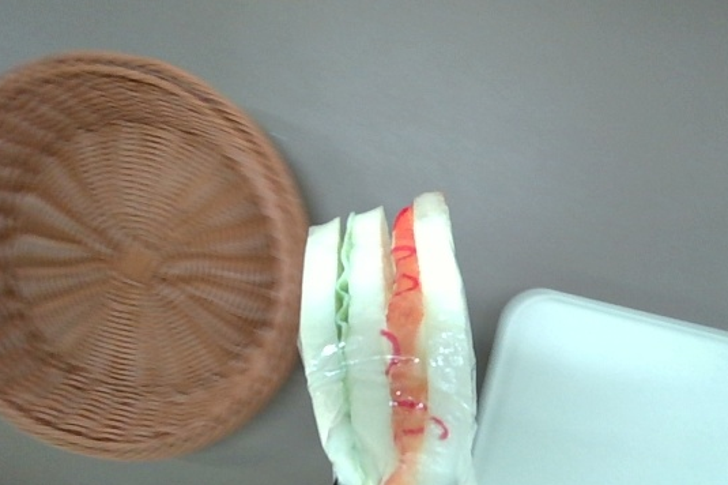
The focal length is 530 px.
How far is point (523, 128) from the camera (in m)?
0.417
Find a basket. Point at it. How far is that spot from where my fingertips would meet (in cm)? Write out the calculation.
Where the fingertips would meet: at (397, 481), depth: about 16.3 cm
Basket: at (153, 224), depth: about 41.2 cm
Forward = object depth - fingertip depth = 41.2 - 16.3 = 24.9 cm
Right of the fingertips: about -21.0 cm
Down from the fingertips: about -12.1 cm
Straight-line distance = sqrt(forward^2 + right^2 + down^2) = sqrt(24.9^2 + (-21.0)^2 + (-12.1)^2) = 34.7 cm
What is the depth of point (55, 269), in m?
0.419
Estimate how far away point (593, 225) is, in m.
0.426
